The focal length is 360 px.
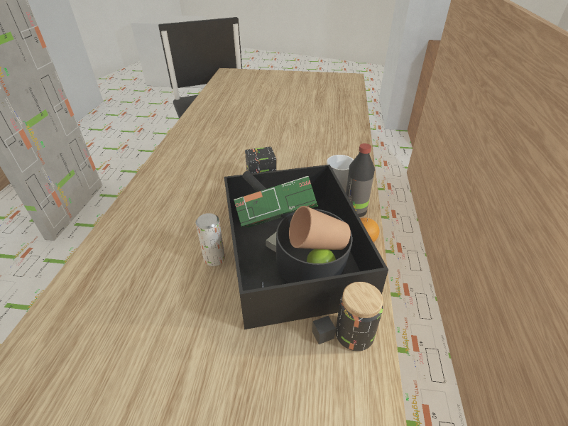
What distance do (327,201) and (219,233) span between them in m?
0.373

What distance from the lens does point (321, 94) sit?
1712 millimetres

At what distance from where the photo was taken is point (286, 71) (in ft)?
6.445

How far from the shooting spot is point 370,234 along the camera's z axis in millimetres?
900

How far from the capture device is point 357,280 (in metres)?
0.722

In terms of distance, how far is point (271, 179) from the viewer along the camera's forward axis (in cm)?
100.6

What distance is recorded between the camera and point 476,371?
1.135 metres

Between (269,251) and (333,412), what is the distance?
404 mm

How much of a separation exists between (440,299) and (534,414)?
68.6cm

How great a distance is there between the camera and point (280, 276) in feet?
2.817

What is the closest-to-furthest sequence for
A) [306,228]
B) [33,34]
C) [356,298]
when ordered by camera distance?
[356,298], [306,228], [33,34]

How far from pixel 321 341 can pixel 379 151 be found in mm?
2001

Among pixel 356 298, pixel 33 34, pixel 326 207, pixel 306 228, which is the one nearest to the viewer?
pixel 356 298

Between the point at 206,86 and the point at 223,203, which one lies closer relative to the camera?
the point at 223,203

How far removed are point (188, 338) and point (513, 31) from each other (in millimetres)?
1236

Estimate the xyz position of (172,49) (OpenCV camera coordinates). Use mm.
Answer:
(-592, -872, 1910)

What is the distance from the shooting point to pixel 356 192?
3.192ft

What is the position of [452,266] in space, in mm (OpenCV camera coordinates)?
(660, 210, 1403)

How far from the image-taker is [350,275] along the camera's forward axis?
2.327 ft

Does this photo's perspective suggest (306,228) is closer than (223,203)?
Yes

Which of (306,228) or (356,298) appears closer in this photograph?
(356,298)

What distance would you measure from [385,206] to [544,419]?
1334 millimetres

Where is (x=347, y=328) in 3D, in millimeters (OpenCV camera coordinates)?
(120, 217, 675)
